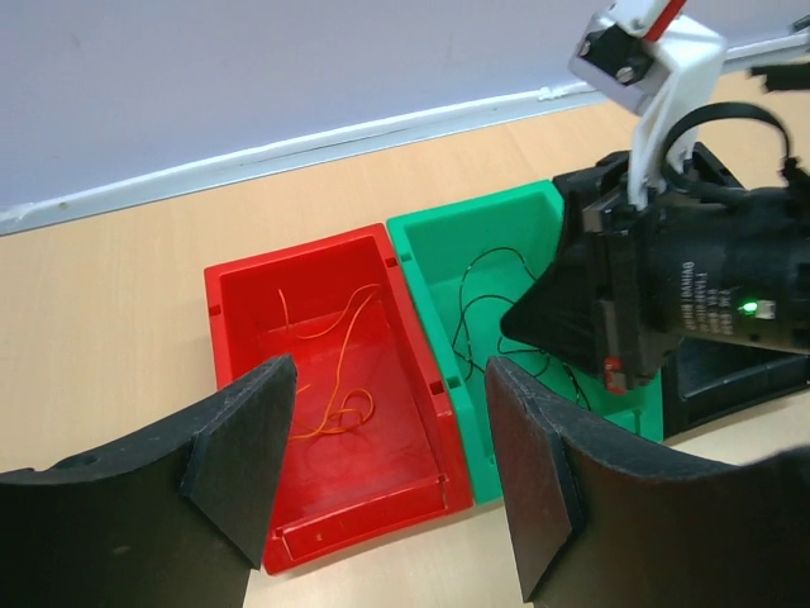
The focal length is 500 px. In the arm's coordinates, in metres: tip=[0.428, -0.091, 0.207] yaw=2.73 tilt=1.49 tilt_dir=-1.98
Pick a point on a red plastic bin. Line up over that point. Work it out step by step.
Red plastic bin: pixel (381, 478)
Going straight down, the gripper lands at: (411, 491)
Gap right in the picture ≈ -0.021 m
Gap up in the picture ≈ 0.019 m
Picture right, in the arm's axes = (cos(yaw), sin(yaw)) = (cos(2.73), sin(2.73)) = (-0.916, 0.400)
Picture up, in the arm's axes = (-sin(yaw), cos(yaw)) = (-0.400, -0.916)
Move = gap right × picture right + gap up × picture up = -0.021 × (-0.916, 0.400) + 0.019 × (-0.400, -0.916) = (0.012, -0.026) m
Target = tip + move = (0.428, -0.091) + (0.012, -0.026) = (0.440, -0.117) m
Distance to move = √(0.012² + (-0.026)²) = 0.029 m
Lined up to begin with (within 0.02 m)? 0.029 ≥ 0.02, so no
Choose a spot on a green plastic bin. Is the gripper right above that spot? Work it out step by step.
Green plastic bin: pixel (437, 241)
Going straight down, the gripper lands at: (411, 491)
Gap right in the picture ≈ 0.019 m
Gap up in the picture ≈ 0.163 m
Picture right, in the arm's axes = (cos(yaw), sin(yaw)) = (cos(2.73), sin(2.73)) = (-0.916, 0.400)
Picture up, in the arm's axes = (-sin(yaw), cos(yaw)) = (-0.400, -0.916)
Move = gap right × picture right + gap up × picture up = 0.019 × (-0.916, 0.400) + 0.163 × (-0.400, -0.916) = (-0.083, -0.142) m
Target = tip + move = (0.428, -0.091) + (-0.083, -0.142) = (0.345, -0.233) m
Distance to move = √((-0.083)² + (-0.142)²) = 0.164 m
Lined up (within 0.02 m)? 0.164 ≥ 0.02, so no
